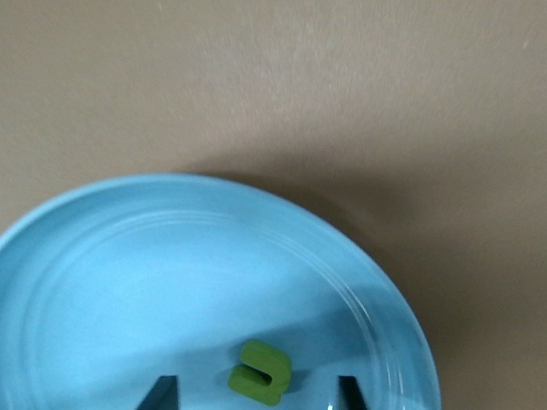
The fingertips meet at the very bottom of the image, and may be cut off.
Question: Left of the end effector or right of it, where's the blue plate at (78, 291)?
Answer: left

